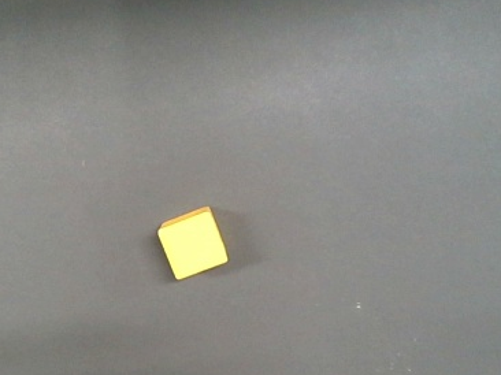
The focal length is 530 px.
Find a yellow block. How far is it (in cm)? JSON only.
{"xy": [192, 241], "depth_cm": 48.1}
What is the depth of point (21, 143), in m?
0.523
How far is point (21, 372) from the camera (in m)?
0.567
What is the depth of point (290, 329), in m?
0.545
